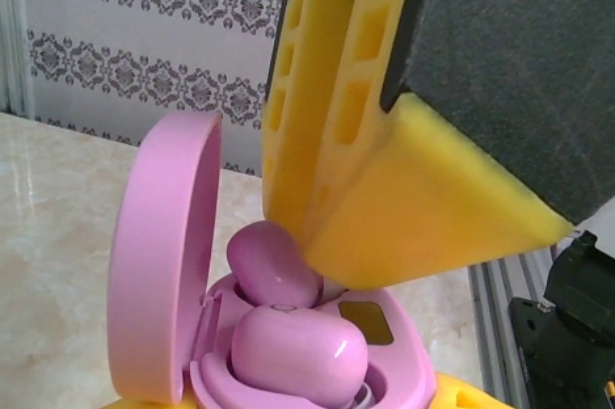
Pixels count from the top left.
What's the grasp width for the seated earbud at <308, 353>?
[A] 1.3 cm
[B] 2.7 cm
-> [A]
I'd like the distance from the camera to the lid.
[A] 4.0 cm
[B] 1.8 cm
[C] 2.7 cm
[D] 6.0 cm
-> [D]
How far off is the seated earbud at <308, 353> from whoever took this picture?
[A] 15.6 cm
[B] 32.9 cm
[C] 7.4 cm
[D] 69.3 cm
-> [C]
